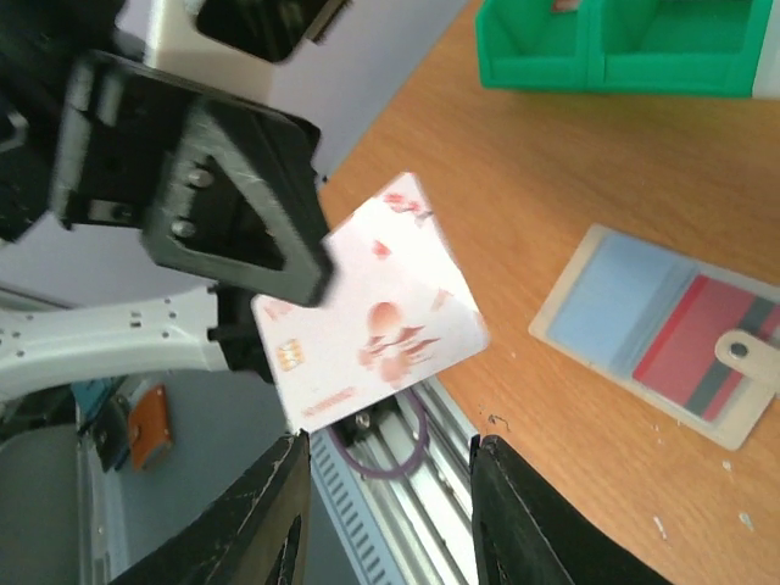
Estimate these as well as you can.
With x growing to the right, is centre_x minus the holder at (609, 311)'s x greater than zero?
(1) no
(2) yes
1
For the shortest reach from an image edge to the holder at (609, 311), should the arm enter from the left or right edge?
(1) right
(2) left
1
